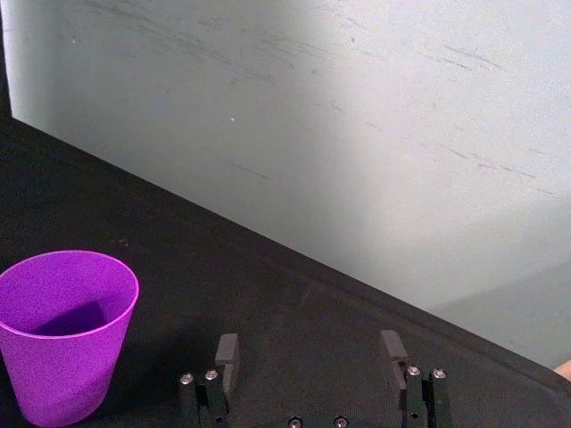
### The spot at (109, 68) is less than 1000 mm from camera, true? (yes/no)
Yes

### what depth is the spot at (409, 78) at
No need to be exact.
About 23 in from the camera.

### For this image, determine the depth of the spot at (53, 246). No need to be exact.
12 in or so.

